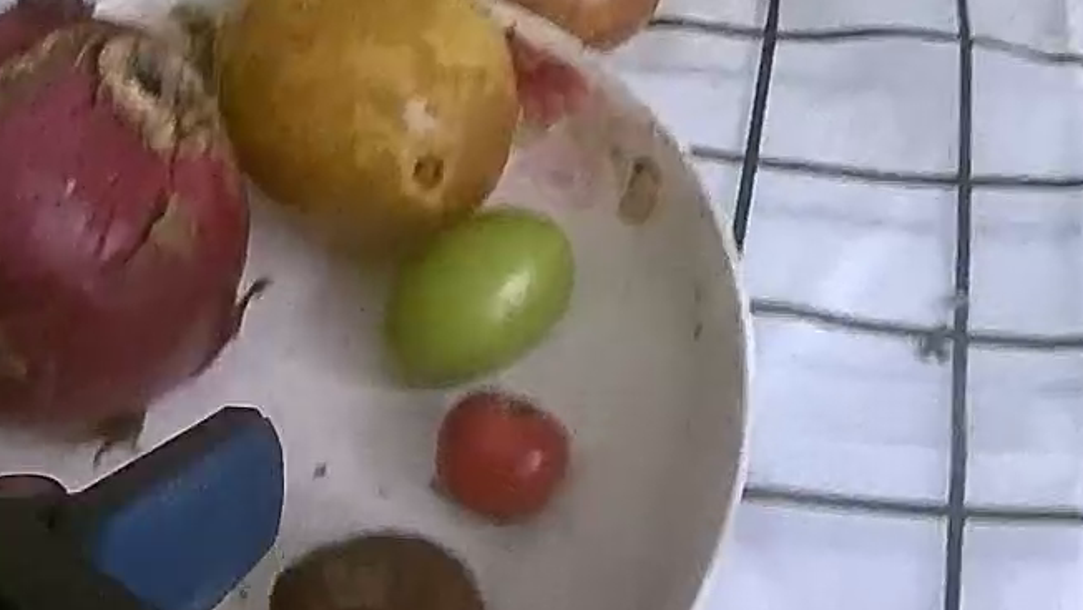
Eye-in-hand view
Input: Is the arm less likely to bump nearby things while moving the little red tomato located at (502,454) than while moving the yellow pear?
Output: Yes
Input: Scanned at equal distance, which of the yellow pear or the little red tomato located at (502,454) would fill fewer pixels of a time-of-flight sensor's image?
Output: The little red tomato
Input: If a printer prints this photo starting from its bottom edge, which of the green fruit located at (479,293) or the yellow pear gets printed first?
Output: The green fruit
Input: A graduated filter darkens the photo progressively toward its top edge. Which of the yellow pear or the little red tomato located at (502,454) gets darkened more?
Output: The yellow pear
